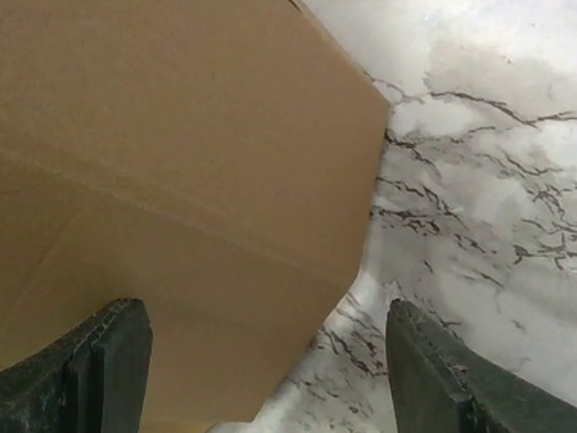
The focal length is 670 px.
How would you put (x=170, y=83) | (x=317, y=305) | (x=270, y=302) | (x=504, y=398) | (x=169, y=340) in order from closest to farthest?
(x=504, y=398) < (x=170, y=83) < (x=169, y=340) < (x=270, y=302) < (x=317, y=305)

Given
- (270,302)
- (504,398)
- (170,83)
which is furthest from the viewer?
(270,302)

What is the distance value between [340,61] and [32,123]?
111 mm

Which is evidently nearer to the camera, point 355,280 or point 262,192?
point 262,192

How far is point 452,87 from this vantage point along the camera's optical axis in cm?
22.3

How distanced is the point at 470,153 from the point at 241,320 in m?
0.092

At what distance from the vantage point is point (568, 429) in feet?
0.243

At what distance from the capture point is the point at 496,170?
0.209 meters

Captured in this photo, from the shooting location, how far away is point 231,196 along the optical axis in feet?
0.528

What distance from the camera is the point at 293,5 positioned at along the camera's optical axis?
180 millimetres

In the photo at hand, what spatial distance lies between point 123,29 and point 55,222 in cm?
3.9

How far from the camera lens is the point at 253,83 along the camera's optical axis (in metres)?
0.165

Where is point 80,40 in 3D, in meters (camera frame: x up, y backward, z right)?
(0.032, -0.120, -0.038)

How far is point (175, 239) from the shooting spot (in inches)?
5.86

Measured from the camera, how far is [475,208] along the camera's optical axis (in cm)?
21.0

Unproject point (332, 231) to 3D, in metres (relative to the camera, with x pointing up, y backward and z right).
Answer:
(-0.005, -0.208, 0.014)

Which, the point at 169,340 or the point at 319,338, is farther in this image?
the point at 319,338

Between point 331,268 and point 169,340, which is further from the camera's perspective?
point 331,268

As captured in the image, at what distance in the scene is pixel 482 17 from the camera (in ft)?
0.732

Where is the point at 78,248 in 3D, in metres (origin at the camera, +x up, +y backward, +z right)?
(-0.006, -0.131, -0.041)

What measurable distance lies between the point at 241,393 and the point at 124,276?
0.084m

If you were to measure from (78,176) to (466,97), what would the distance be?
0.141 meters

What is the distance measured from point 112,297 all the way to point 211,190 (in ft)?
0.108
